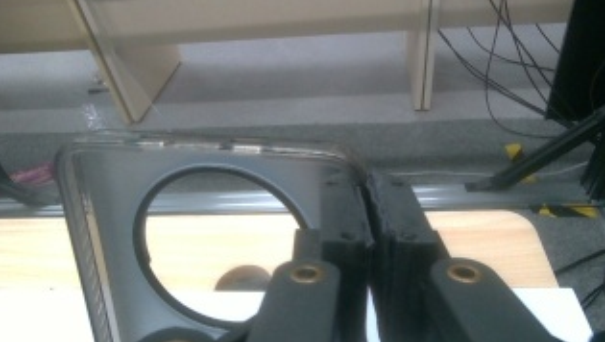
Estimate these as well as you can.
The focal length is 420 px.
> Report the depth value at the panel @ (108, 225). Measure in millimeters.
Depth: 148 millimeters.
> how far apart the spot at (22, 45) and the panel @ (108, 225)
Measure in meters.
approx 1.829 meters
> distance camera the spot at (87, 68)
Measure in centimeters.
Close to 223.8 centimeters.
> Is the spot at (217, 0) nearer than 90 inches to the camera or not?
yes
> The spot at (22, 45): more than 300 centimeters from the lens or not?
no
